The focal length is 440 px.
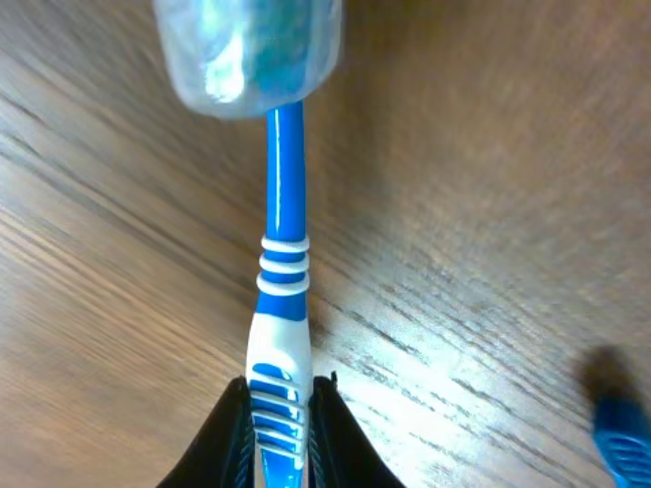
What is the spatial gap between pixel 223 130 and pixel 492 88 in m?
0.050

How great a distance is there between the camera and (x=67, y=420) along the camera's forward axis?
0.120 metres

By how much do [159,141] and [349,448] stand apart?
66mm

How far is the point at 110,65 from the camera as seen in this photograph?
0.080 m

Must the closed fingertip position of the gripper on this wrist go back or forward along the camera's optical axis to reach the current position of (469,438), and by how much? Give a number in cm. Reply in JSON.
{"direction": "forward", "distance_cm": 2.3}

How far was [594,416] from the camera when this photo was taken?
10.4 cm

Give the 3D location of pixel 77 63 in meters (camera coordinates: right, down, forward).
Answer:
(-0.047, -0.034, 0.079)

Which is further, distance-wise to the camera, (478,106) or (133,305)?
(133,305)

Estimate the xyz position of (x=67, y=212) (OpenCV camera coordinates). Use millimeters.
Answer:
(-57, -7, 92)

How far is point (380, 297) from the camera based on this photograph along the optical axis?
99 mm

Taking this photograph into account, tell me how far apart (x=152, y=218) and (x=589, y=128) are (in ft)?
0.286

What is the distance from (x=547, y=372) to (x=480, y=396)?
1.6cm

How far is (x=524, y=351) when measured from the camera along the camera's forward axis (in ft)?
0.343

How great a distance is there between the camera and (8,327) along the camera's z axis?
0.348 ft

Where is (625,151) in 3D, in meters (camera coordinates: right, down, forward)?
(0.055, -0.017, 0.085)

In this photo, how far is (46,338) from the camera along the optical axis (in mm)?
107

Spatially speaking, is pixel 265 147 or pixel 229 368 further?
pixel 229 368

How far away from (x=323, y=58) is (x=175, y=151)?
38 mm

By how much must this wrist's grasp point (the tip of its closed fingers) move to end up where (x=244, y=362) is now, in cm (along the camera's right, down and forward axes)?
(-1.1, -0.4, 1.5)

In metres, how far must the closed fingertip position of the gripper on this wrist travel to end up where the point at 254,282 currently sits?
0.026

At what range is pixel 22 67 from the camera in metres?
0.079

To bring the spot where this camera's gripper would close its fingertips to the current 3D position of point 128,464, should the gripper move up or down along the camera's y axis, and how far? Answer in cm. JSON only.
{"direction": "down", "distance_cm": 3.3}

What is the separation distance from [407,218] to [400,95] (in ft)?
0.080

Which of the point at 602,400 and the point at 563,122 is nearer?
the point at 563,122

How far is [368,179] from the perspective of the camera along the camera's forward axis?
8.8cm
